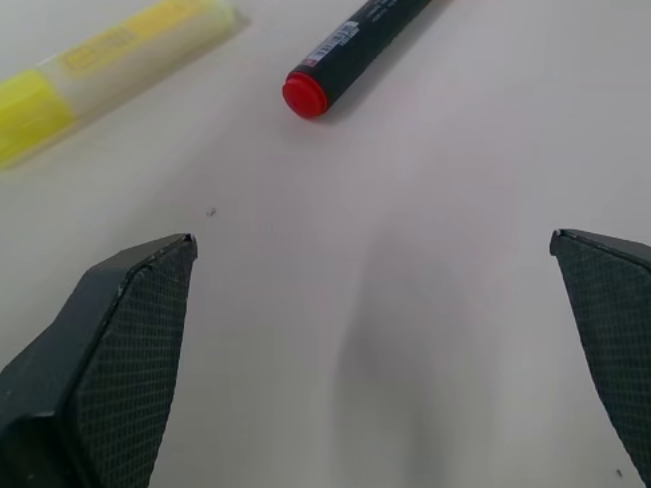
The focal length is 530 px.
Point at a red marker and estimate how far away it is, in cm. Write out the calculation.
Pixel: (375, 22)
Edge pixels: (363, 5), (394, 36)
Apparent span = sqrt((394 - 363)^2 + (36 - 5)^2) = 44 px
True span ≈ 1.7 cm
Distance from the camera = focal length * true span / apparent span = 530 * 1.7 / 44 = 20.5 cm
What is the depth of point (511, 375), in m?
0.136
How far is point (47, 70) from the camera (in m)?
0.188
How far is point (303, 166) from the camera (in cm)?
18.0
